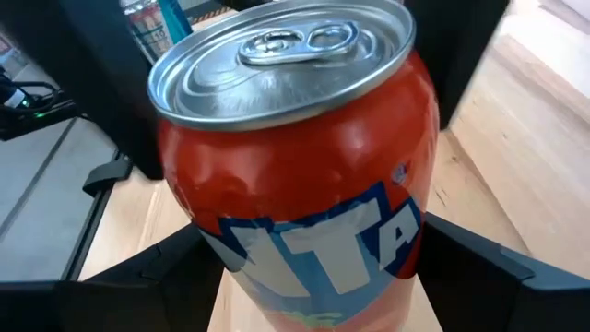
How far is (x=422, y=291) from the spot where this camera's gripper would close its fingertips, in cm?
10.4

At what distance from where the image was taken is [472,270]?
0.072m

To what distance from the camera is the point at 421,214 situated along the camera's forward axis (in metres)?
0.074

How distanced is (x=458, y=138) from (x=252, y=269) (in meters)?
0.215

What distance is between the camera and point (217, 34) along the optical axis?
2.92 inches

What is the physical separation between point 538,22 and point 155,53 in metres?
0.361

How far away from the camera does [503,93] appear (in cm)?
24.1

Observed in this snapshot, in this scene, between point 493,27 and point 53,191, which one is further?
point 53,191

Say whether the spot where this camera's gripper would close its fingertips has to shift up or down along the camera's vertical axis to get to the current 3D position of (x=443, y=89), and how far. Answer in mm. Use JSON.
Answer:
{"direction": "up", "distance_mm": 37}

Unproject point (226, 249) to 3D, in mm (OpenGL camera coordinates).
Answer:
(-15, -18, -66)

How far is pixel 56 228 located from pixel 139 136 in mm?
1929

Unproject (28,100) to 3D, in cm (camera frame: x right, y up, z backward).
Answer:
(-42.8, 10.8, -48.2)

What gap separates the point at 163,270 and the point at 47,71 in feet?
0.147

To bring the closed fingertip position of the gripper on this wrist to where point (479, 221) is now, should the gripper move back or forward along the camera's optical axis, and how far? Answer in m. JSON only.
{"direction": "forward", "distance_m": 0.076}

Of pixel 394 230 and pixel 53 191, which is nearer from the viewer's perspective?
pixel 394 230

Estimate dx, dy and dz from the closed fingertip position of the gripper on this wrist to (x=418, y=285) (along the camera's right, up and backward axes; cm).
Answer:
(6.3, -5.0, -6.4)

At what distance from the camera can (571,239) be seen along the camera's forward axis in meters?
0.165

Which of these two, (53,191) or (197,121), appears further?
(53,191)

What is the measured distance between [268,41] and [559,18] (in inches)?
13.57

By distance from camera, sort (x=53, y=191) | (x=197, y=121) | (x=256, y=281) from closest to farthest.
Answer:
(x=197, y=121), (x=256, y=281), (x=53, y=191)

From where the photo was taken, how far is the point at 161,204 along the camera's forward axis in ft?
0.929

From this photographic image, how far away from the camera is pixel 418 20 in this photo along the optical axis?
0.073m

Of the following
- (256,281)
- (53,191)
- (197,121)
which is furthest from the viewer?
(53,191)

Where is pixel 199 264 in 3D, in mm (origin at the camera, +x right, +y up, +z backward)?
(-24, -25, -78)

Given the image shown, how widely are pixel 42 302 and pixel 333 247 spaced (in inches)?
1.82

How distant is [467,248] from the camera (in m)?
0.073

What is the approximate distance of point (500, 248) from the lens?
73mm
